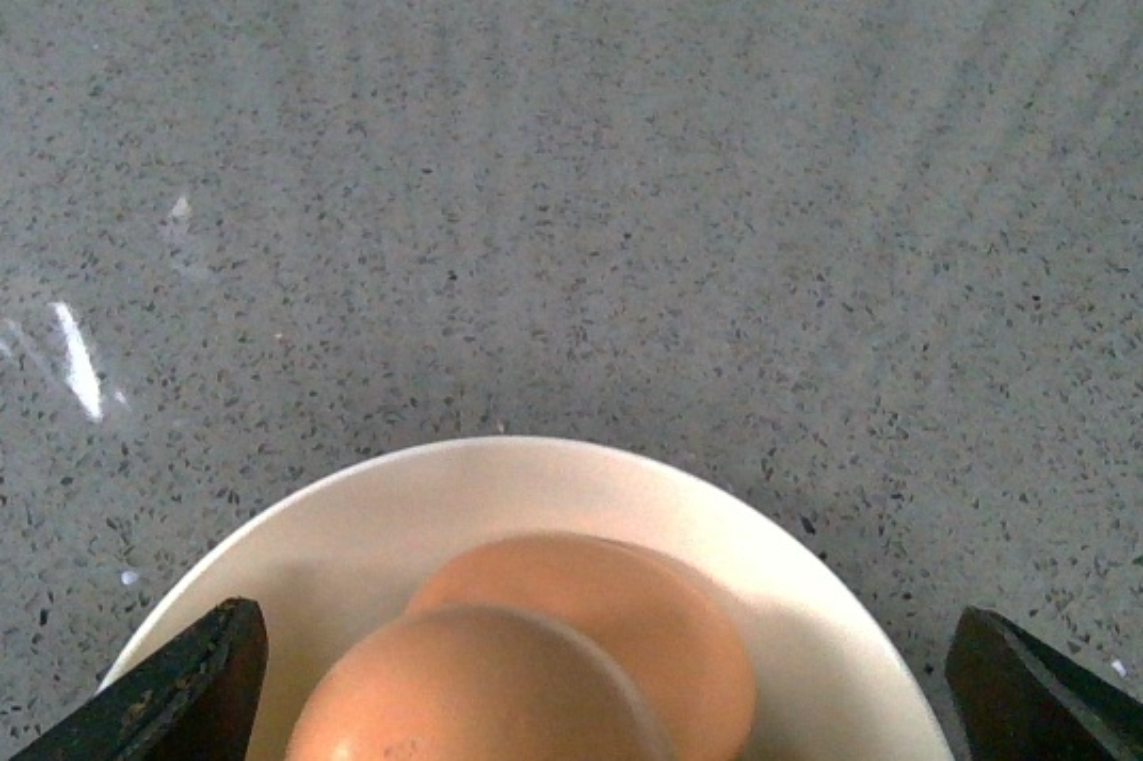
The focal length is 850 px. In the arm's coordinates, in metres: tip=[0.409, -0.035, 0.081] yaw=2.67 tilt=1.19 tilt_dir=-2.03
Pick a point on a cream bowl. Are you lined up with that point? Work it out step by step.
Cream bowl: at (864, 710)
Going straight down, the gripper lands at: (590, 632)
Error right in the image: about 0.040 m
Error up in the image: about 0.000 m
Image right, in the arm's axes = (cos(yaw), sin(yaw)) = (cos(2.67), sin(2.67)) = (-0.891, 0.454)
Image up, in the arm's axes = (-sin(yaw), cos(yaw)) = (-0.454, -0.891)
Move = error right * image right + error up * image up = 0.040 * (-0.891, 0.454) + 0.000 * (-0.454, -0.891) = (-0.036, 0.018) m
Target = tip + move = (0.409, -0.035) + (-0.036, 0.018) = (0.373, -0.017) m
Length of the move = sqrt((-0.036)^2 + 0.018^2) = 0.040 m
Lined up (within 0.02 m)? 0.040 >= 0.02, so no
